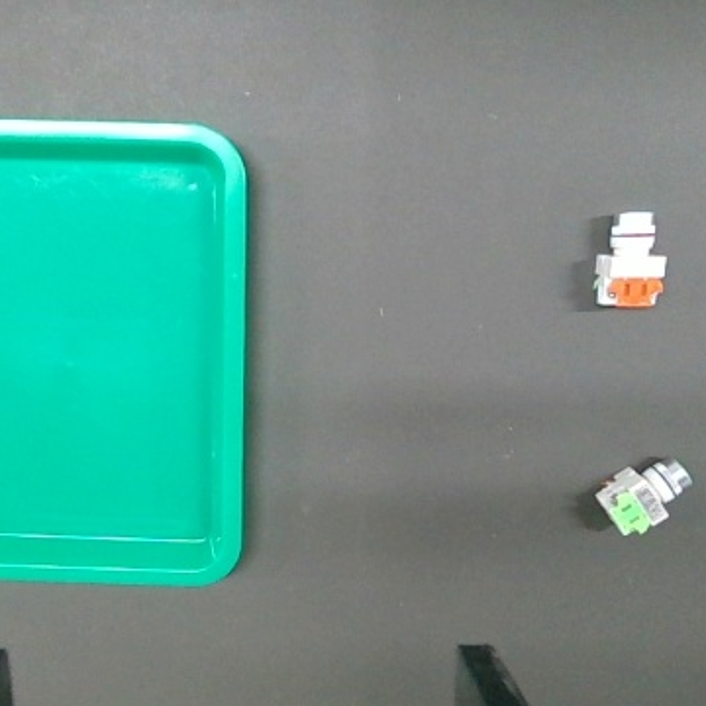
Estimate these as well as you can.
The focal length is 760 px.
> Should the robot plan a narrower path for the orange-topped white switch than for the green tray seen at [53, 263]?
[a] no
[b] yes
b
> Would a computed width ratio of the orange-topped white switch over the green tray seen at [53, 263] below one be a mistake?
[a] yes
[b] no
b
